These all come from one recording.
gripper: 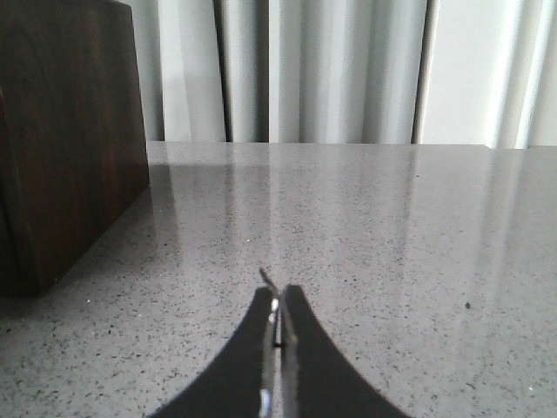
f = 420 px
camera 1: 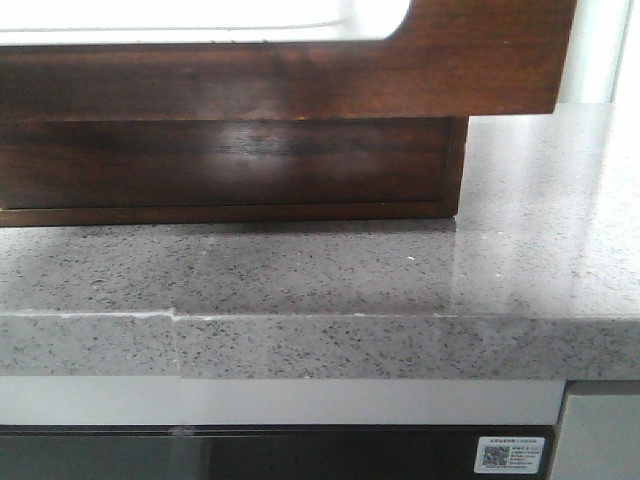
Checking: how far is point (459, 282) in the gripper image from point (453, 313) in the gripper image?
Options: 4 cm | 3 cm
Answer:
4 cm
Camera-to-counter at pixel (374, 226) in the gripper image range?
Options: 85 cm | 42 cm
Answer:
42 cm
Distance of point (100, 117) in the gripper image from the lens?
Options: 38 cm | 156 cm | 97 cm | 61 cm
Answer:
38 cm
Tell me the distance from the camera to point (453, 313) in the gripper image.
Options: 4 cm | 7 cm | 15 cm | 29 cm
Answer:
29 cm
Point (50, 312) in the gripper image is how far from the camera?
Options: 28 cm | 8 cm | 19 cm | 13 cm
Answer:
28 cm
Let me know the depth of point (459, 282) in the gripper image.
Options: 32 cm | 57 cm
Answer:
32 cm
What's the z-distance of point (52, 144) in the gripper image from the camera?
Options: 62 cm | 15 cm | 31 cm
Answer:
31 cm
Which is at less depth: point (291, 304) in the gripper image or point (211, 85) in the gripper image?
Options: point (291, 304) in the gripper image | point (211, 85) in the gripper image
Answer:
point (291, 304) in the gripper image
